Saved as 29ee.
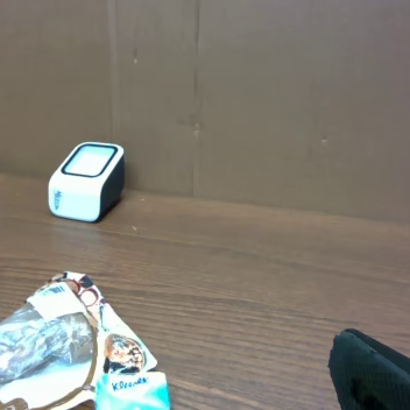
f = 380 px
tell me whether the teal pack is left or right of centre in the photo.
Left
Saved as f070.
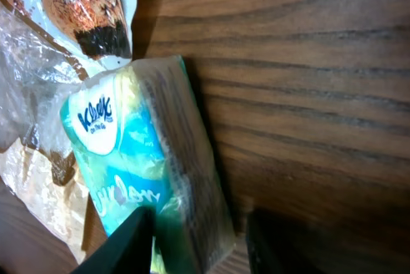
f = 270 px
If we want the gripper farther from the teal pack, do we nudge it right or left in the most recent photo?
Right
